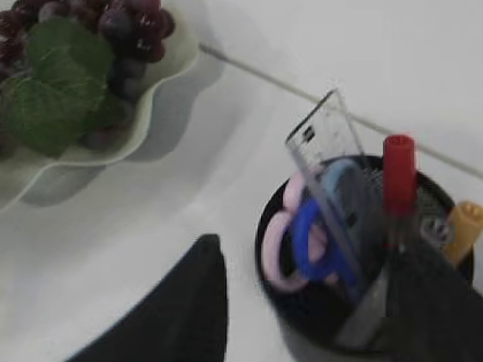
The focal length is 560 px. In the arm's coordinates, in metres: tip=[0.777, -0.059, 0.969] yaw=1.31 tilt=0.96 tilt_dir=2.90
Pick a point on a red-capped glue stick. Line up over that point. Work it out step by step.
Red-capped glue stick: at (397, 174)
Spot straight below the gripper: (306, 335)
Error right in the image ≈ 0.032 m
Error up in the image ≈ 0.049 m
Image right, in the arm's axes = (cos(yaw), sin(yaw)) = (cos(1.31), sin(1.31)) = (0.258, 0.966)
Image up, in the arm's axes = (-sin(yaw), cos(yaw)) = (-0.966, 0.258)
Move = error right × image right + error up × image up = 0.032 × (0.258, 0.966) + 0.049 × (-0.966, 0.258) = (-0.039, 0.044) m
New position = tip + move = (0.777, -0.059) + (-0.039, 0.044) = (0.738, -0.015) m
Length of the move = √((-0.039)² + 0.044²) = 0.059 m
Lined up before the move (within 0.02 m)? 0.059 ≥ 0.02, so no
